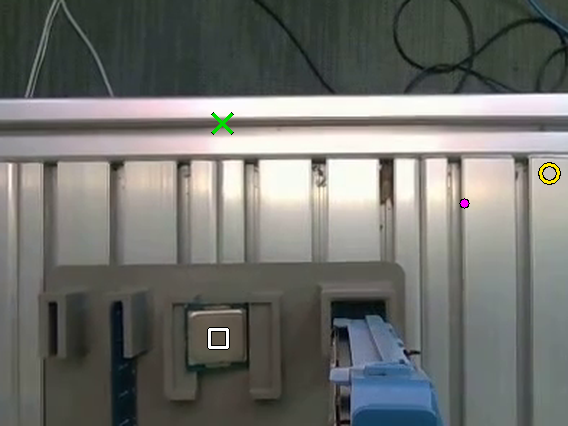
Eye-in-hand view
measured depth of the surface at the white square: 32.2 cm
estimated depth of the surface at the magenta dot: 33.0 cm
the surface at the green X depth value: 34.8 cm
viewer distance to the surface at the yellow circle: 32.6 cm
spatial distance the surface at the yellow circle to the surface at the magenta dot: 5.4 cm
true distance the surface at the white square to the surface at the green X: 12.6 cm
